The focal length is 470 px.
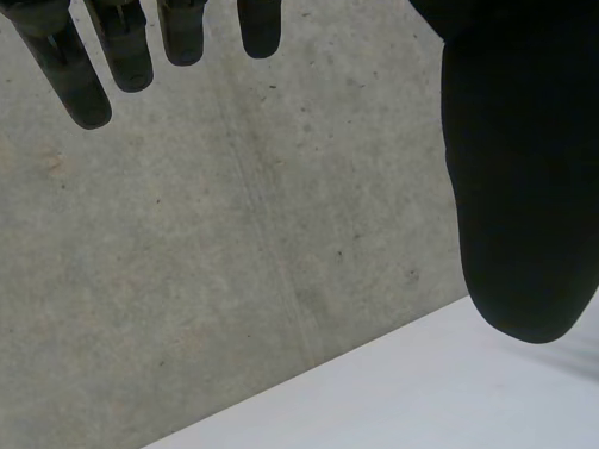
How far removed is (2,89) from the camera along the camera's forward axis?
57.1cm

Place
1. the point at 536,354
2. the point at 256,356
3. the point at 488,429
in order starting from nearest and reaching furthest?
the point at 488,429 < the point at 536,354 < the point at 256,356

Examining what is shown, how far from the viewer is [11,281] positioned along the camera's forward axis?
0.576 meters

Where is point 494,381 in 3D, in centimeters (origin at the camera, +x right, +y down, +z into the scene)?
(22.1, 17.8, 53.3)

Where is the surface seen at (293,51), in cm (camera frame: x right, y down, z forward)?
(-0.9, -25.8, 70.4)

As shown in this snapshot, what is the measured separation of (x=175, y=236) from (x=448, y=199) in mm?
457

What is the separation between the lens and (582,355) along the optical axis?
0.535m

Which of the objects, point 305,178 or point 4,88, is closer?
point 4,88

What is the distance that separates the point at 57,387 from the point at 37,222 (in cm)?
22.1

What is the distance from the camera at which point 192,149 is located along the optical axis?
65.4cm

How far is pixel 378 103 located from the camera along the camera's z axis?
75.3 centimetres

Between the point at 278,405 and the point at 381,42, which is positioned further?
the point at 381,42

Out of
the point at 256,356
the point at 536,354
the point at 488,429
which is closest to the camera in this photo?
the point at 488,429

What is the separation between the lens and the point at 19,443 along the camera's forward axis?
1.904 ft

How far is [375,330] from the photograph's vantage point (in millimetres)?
757

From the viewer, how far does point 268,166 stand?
0.693 metres

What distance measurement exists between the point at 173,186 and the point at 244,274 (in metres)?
0.163

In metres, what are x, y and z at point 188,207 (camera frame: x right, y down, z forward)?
(-0.156, -0.023, 0.653)

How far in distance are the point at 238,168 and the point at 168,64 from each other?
0.171 metres

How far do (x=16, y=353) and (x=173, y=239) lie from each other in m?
0.247

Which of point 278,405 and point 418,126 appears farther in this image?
point 418,126

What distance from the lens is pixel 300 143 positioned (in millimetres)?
709

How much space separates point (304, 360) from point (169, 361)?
7.99 inches
